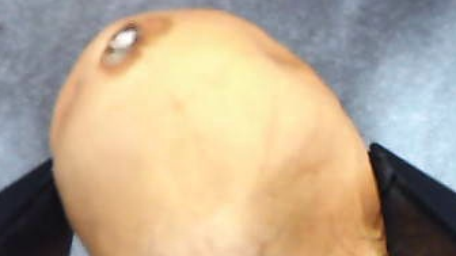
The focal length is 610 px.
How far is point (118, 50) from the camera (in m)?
0.100
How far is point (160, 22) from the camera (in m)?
0.105
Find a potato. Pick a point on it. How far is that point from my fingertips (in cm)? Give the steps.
Where the fingertips would meet: at (228, 189), depth ≈ 12.3 cm
Potato: at (217, 183), depth ≈ 9.1 cm
Ahead = object depth - fingertip depth = 9.1 - 12.3 = -3.2 cm
Right of the fingertips ≈ -0.2 cm
Down from the fingertips ≈ -0.9 cm
Straight-line distance = √(ahead² + right² + down²) = √((-3.2)² + (-0.2)² + (-0.9)²) = 3.3 cm
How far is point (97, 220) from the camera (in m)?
0.094
